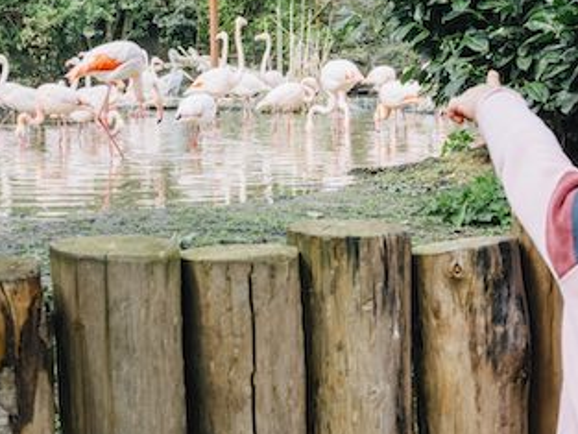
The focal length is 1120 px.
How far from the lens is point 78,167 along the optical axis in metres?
7.42

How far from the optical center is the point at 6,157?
26.7 ft

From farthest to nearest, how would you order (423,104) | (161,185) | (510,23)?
1. (423,104)
2. (161,185)
3. (510,23)

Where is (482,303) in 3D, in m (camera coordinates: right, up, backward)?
(0.34, -0.15, -1.95)

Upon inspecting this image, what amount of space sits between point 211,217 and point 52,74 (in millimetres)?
14568

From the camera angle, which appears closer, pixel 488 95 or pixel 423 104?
pixel 488 95

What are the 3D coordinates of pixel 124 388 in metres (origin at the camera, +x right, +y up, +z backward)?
(-0.26, -0.27, -1.82)

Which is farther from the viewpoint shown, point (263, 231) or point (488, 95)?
point (263, 231)

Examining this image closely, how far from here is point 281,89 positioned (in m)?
12.3

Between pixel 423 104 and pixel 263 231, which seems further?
pixel 423 104

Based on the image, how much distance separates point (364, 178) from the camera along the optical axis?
20.7ft

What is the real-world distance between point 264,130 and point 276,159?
312 cm

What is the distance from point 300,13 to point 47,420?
18.2m

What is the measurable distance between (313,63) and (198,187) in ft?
34.6

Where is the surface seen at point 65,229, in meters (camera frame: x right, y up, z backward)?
(-0.88, -0.05, -4.51)

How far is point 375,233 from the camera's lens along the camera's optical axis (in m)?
1.90

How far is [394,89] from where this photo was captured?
10759 millimetres

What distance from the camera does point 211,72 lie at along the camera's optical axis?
1235cm

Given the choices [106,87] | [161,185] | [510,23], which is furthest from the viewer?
[106,87]

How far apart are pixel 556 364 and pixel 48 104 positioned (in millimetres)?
9367

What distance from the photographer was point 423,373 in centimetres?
202

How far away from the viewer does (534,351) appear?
2.03 meters

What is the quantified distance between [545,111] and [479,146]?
217 centimetres
